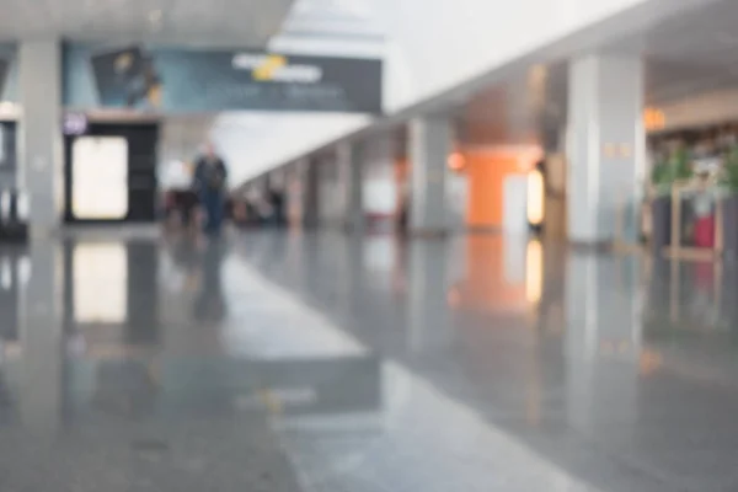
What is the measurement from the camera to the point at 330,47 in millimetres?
29109

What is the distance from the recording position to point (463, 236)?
3588 cm

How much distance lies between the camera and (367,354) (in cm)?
563

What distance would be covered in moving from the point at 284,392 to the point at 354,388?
332mm

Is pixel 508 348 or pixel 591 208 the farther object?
pixel 591 208

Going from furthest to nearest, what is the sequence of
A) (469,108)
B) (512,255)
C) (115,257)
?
(469,108)
(512,255)
(115,257)

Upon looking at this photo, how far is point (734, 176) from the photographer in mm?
18344

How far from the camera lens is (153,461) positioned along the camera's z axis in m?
3.26

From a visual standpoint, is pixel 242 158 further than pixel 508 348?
Yes

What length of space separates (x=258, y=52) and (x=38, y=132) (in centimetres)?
624

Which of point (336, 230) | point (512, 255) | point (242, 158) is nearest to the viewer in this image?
point (512, 255)

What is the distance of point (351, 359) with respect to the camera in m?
5.45

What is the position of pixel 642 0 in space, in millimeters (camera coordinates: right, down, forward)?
(3897, -3494, 14516)

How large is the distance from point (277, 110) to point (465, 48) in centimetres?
703

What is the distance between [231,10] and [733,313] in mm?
15761

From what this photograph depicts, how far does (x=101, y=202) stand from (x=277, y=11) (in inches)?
438

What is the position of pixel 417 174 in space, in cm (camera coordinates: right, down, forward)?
(158, -235, 3325)

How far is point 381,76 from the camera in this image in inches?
1138

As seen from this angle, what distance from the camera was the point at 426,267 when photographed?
48.5 ft

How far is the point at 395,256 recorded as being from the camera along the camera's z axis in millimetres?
18359

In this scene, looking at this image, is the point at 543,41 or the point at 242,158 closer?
the point at 543,41

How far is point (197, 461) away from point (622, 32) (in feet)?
53.1

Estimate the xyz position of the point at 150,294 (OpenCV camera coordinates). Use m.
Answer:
(-2.02, 0.45, 9.42)
